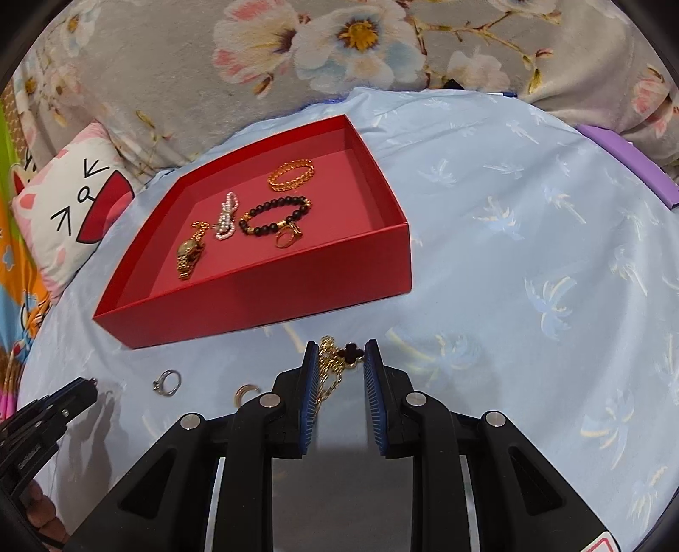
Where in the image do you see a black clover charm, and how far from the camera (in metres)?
(349, 354), 0.131 metres

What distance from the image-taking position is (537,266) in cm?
13.8

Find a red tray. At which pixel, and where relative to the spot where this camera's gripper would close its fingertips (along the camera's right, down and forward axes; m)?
[254, 306], offset (-0.051, -0.025, 0.015)

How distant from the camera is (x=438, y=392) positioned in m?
0.110

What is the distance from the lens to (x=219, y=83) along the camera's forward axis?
349 millimetres

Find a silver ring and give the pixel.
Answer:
(166, 382)

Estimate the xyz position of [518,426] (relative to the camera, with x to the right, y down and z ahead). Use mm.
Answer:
(81, 64, 87)

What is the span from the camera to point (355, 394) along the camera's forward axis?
12.0 cm

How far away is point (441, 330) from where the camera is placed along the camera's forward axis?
13.1 cm

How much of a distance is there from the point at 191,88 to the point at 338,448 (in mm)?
596

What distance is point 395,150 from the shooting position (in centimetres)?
26.7

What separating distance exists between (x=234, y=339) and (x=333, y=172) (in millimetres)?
200

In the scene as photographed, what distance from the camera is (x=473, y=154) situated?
235mm

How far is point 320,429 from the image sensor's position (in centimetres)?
11.2

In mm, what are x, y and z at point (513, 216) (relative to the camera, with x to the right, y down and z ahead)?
(134, -54, 168)

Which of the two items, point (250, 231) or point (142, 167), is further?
point (142, 167)

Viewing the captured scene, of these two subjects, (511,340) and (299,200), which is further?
(299,200)

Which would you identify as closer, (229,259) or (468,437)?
(468,437)

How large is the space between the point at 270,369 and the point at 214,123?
533mm

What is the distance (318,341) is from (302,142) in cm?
25.4
